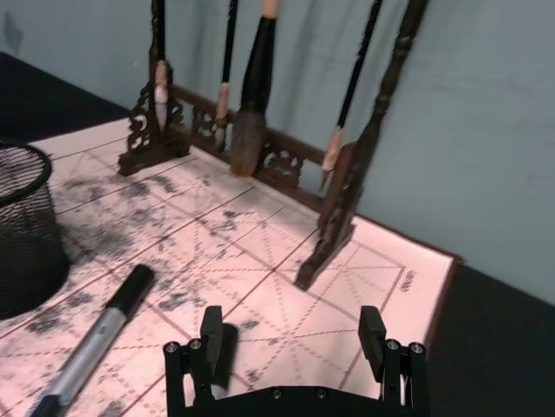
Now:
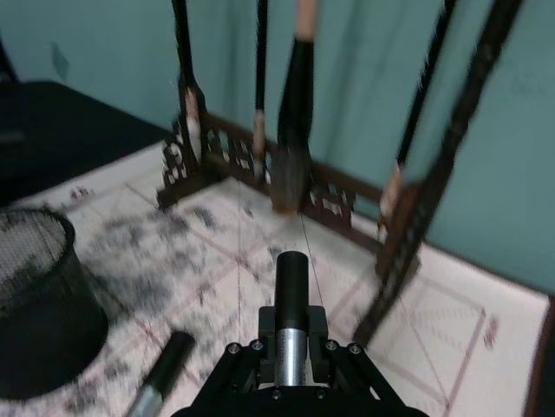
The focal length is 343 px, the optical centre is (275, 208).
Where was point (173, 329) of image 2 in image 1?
[134, 266]
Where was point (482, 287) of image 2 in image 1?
[403, 250]
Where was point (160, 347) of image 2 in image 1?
[122, 281]
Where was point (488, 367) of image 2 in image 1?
[403, 304]
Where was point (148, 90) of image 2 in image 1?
[109, 74]
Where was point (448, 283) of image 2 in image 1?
[376, 245]
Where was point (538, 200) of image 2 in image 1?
[448, 184]
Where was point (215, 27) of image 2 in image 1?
[183, 18]
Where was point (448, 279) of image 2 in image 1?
[376, 242]
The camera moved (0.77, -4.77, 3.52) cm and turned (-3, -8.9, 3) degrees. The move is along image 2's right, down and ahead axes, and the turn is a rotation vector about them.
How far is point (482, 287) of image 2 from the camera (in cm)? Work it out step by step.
Same point in image 1: (403, 250)
Lens distortion: small
Corrected for the turn = (403, 250) rotated by (3, 8.9, -3) degrees = (469, 226)
Parallax in y = 226 − 287 = -61 px
Pixels from centre = 226 − 208 = 18 px
Depth = (focal length × move down − pixels from centre × move ahead) / parallax = (343 × (-4.77) − 18 × 3.52) / (-61) = (-1636.11 − 63.36) / (-61) = -1699.47 / (-61) = 27.9 cm
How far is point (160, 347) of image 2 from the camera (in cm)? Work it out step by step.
Same point in image 1: (122, 281)
Lens distortion: small
Corrected for the turn = (122, 281) rotated by (3, 8.9, -3) degrees = (187, 265)
Parallax in y = 265 − 347 = -82 px
Pixels from centre = 265 − 208 = 57 px
Depth = (focal length × move down − pixels from centre × move ahead) / parallax = (343 × (-4.77) − 57 × 3.52) / (-82) = (-1636.11 − 200.64) / (-82) = -1836.75 / (-82) = 22.4 cm
